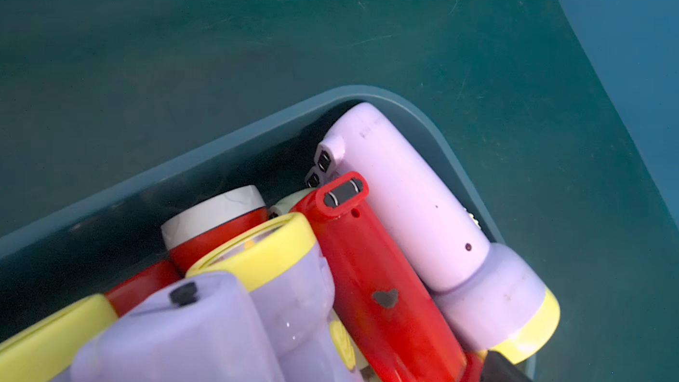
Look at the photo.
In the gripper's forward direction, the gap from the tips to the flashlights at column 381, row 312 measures 0.9 inches.
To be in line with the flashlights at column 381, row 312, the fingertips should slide 0.9 inches to the right.
